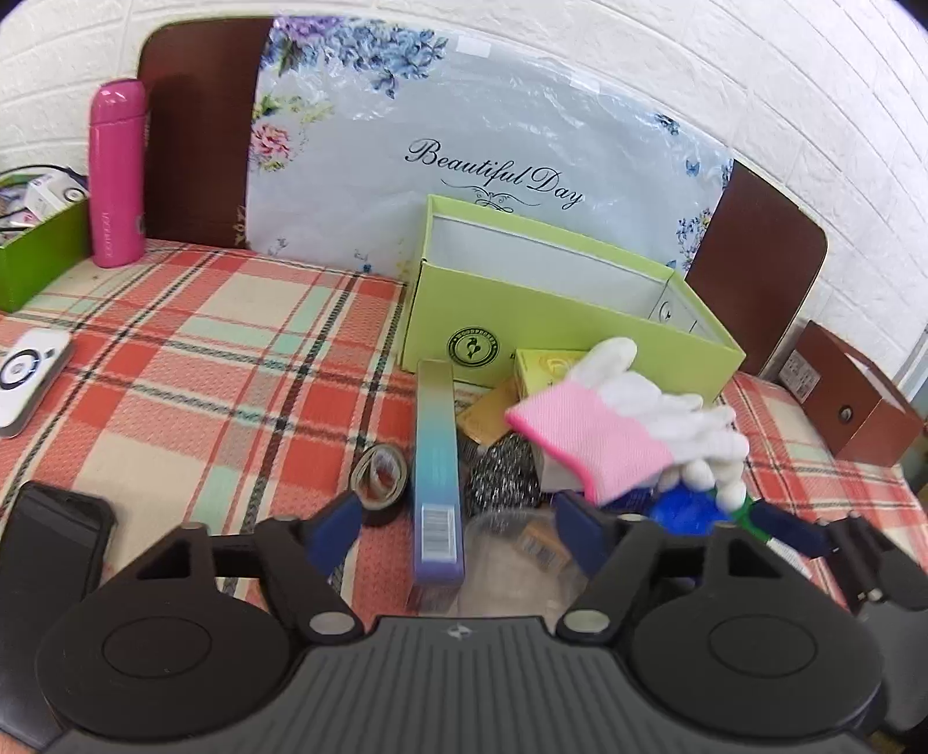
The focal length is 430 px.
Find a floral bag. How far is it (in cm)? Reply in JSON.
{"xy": [464, 145], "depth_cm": 34.7}
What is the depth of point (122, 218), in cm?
30.6
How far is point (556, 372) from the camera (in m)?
0.273
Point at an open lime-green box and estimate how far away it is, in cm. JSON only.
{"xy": [556, 324], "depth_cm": 28.1}
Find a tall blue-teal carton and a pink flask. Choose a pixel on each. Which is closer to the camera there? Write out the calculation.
Tall blue-teal carton: at (438, 464), depth ≈ 21.0 cm
Pink flask: at (116, 173), depth ≈ 27.5 cm
Compare the depths: 21.0 < 27.5
Answer: tall blue-teal carton
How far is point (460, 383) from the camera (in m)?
0.315
